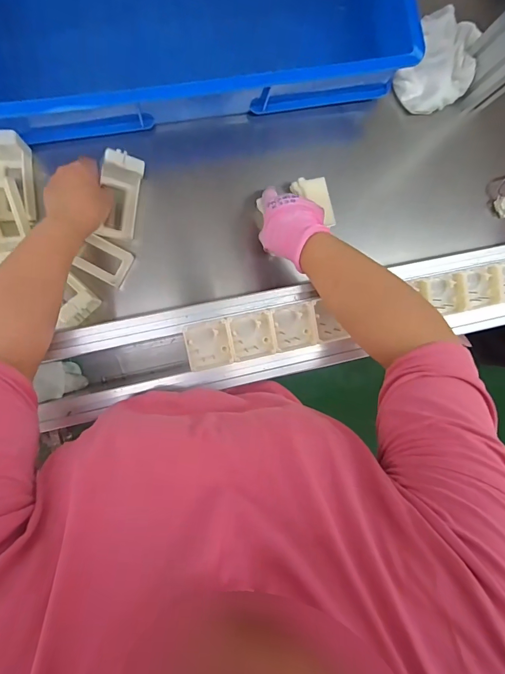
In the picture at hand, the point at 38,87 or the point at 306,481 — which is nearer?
the point at 306,481

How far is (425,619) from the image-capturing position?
7.40 inches

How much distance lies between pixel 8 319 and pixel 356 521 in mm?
326

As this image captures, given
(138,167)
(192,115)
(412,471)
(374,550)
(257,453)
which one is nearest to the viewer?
(374,550)

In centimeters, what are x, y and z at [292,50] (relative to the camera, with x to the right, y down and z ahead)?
(6.3, -45.0, 58.7)

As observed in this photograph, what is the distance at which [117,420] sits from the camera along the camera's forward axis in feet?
1.02

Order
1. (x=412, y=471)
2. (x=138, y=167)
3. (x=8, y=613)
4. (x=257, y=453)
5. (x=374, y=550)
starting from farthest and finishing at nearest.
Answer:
1. (x=138, y=167)
2. (x=257, y=453)
3. (x=412, y=471)
4. (x=374, y=550)
5. (x=8, y=613)

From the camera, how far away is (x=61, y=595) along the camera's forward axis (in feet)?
0.60

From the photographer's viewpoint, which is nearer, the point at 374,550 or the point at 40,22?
the point at 374,550

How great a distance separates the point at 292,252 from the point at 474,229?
42.7cm

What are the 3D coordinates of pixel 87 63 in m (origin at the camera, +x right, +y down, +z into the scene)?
(-0.238, -0.396, 0.540)

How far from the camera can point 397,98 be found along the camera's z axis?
600mm

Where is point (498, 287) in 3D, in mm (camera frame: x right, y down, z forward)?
(318, -65, 482)

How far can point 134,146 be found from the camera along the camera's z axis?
23.44 inches

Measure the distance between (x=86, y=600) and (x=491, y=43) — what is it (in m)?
0.81

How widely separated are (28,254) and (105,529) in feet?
0.90

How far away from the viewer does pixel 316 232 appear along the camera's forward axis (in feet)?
1.39

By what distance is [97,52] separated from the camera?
54.3cm

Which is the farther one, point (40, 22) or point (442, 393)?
point (40, 22)

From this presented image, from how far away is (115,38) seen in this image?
0.55m

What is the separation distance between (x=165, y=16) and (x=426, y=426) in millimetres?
670

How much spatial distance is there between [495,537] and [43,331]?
392mm

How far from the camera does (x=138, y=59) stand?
0.55m
